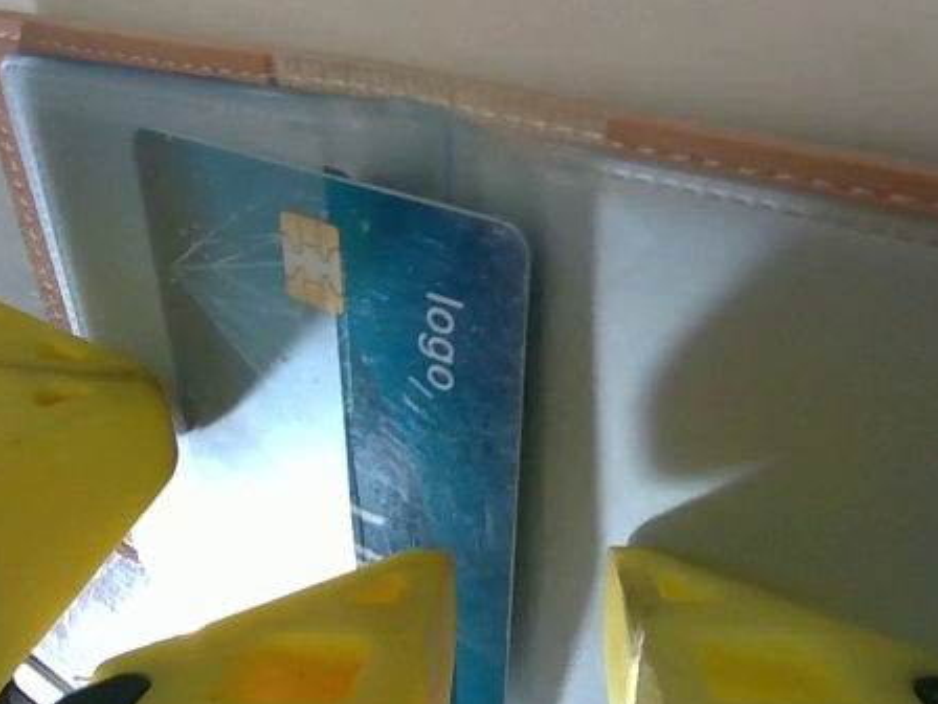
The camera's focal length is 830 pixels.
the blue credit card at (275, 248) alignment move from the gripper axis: Left 3.1 cm, up 3.2 cm
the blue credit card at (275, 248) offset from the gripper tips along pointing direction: 2.3 cm
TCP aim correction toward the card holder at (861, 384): Right 3.0 cm, up 3.2 cm
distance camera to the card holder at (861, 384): 7.4 cm
